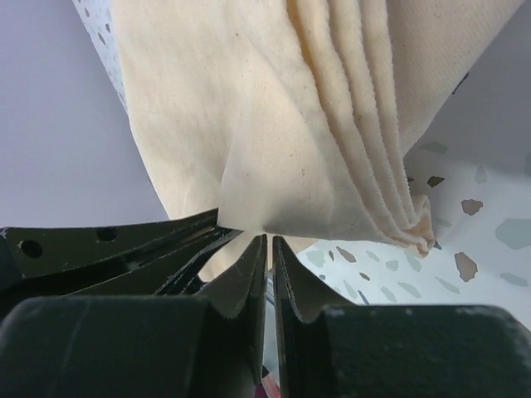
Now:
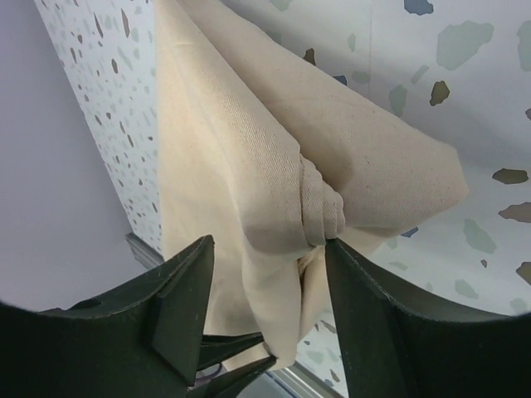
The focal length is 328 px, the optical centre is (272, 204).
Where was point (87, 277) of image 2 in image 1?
[112, 216]
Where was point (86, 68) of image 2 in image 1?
out of view
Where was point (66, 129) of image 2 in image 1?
[76, 56]
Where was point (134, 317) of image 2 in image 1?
on the gripper
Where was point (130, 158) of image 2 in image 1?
hidden
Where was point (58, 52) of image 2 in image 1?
out of view
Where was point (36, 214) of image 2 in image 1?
[54, 148]
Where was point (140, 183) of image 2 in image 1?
hidden
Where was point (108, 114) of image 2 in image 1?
[106, 25]
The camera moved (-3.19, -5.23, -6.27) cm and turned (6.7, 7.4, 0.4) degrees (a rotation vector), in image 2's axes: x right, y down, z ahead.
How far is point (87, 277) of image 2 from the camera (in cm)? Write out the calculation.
In image 1: (112, 216)
Lens distortion: small
Corrected for the turn = (112, 216) rotated by (-6.7, -7.4, -0.4) degrees = (54, 259)
Parallax in x = 54 - 87 = -33 px
Pixels from centre = 54 - 272 = -218 px
Depth = (focal length * move right - pixels from centre * move ahead) / parallax = (328 * (-3.19) - (-218) * (-6.27)) / (-33) = (-1046.32 - 1366.86) / (-33) = -2413.18 / (-33) = 73.1 cm
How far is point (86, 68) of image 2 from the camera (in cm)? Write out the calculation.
In image 1: out of view, so can't triangulate
Estimated depth ~ 47.0 cm
